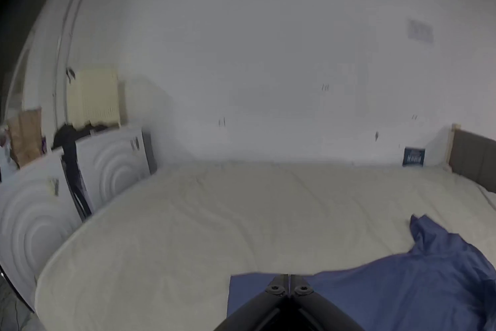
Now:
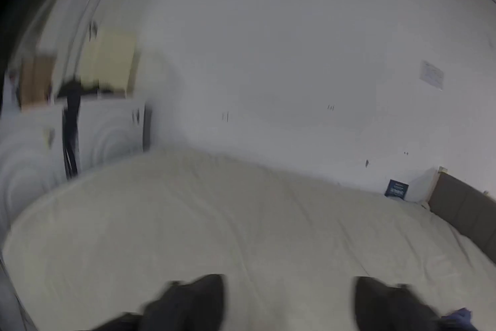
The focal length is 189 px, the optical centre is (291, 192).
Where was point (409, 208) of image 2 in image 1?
[430, 174]
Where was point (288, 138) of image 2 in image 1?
[290, 127]
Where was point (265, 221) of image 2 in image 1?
[278, 218]
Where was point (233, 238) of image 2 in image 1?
[245, 243]
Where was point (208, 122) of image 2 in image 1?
[207, 132]
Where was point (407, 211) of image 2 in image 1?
[428, 177]
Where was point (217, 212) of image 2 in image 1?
[227, 219]
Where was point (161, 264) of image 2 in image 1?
[177, 283]
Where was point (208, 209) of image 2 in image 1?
[217, 219]
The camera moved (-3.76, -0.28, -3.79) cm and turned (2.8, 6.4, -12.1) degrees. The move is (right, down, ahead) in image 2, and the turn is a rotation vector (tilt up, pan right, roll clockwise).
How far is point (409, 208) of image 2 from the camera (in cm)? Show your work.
Match in image 1: (430, 174)
Lens distortion: too large to triangulate
Estimated depth ≈ 105.6 cm
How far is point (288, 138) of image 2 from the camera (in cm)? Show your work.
Match in image 1: (290, 127)
Lens distortion: small
Without the rotation = (290, 127) rotated by (-2.8, -6.4, 12.1) degrees = (282, 136)
Disparity in x = 282 - 288 = -6 px, too small to triangulate
Estimated depth ≈ 115.0 cm
